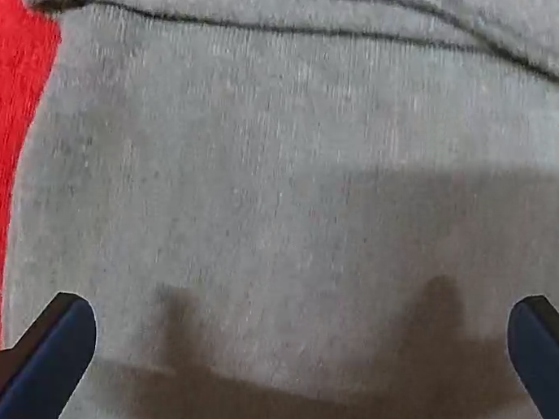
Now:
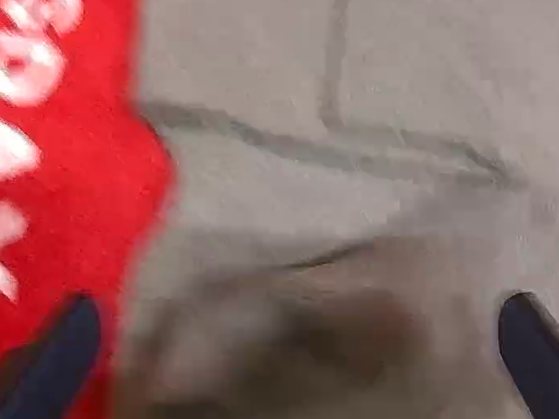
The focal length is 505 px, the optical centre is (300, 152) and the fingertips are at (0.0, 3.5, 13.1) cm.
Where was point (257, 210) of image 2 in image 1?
[143, 84]
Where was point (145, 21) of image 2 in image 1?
out of view
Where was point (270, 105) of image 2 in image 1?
out of view
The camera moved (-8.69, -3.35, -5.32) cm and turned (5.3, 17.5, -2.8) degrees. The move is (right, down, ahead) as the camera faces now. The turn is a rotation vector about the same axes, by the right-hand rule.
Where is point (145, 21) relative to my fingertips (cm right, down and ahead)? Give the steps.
Match in image 1: out of view, so can't triangulate
Depth ≈ 20.8 cm
Right of the camera ≈ -6.8 cm
Down from the camera ≈ -5.7 cm
From the fingertips = (right, down, depth) − fingertips = (-6.8, -5.7, 20.8) − (0.0, 3.5, 13.1) = (-6.8, -9.2, 7.7) cm
Between the fingers? no
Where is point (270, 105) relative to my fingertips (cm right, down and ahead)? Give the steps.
Match in image 1: out of view, so can't triangulate
Depth ≈ 21.2 cm
Right of the camera = (x − centre x) × depth / focal length = (270 − 300) × 21.2 / 505 = -1.3 cm
Down from the camera = (y − centre y) × depth / focal length = (105 − 152) × 21.2 / 505 = -2.0 cm
From the fingertips = (right, down, depth) − fingertips = (-1.3, -2.0, 21.2) − (0.0, 3.5, 13.1) = (-1.3, -5.5, 8.1) cm
Between the fingers? no
